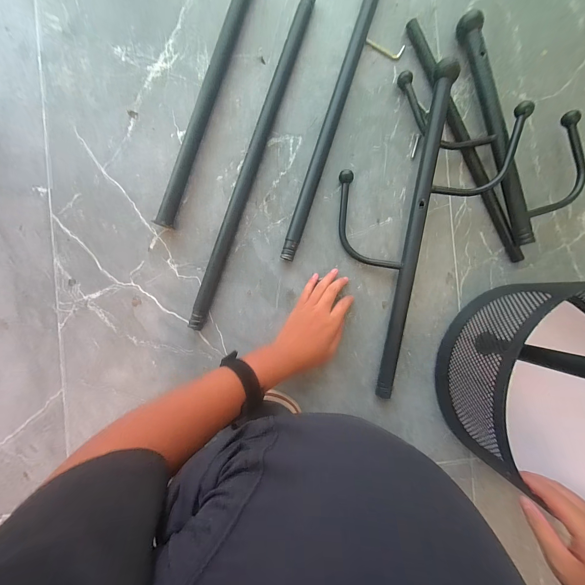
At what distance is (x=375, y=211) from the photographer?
1.568ft

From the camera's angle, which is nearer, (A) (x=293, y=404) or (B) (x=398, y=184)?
(A) (x=293, y=404)

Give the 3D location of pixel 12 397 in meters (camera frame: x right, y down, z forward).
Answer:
(-0.450, 0.170, 0.443)

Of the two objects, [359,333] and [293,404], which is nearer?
[293,404]

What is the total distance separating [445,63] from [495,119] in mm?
127

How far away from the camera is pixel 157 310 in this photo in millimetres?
457

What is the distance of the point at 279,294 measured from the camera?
466mm

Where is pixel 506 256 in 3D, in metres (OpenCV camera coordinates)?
(0.368, -0.061, 0.477)

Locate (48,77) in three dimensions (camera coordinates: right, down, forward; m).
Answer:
(-0.403, -0.354, 0.455)

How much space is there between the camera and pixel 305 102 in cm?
47.3

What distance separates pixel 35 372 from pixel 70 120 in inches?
16.41

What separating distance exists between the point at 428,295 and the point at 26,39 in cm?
79.3

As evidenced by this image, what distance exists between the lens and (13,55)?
1.477 ft

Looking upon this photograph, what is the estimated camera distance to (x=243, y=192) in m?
0.448

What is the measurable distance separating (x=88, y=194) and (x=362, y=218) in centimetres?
46.0

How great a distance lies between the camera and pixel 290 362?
375 millimetres

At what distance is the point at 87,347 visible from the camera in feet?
1.481

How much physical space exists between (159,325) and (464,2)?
77.1cm

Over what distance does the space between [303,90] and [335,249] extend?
0.907ft

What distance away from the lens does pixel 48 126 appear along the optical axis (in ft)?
1.486
